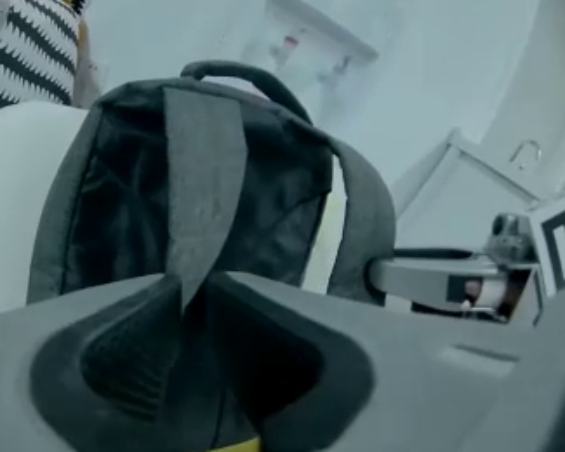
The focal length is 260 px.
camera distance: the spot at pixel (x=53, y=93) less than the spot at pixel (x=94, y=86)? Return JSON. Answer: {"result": true}
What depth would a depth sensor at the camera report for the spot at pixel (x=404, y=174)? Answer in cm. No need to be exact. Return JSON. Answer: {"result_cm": 111}
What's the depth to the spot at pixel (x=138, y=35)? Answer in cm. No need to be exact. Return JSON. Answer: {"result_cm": 50}
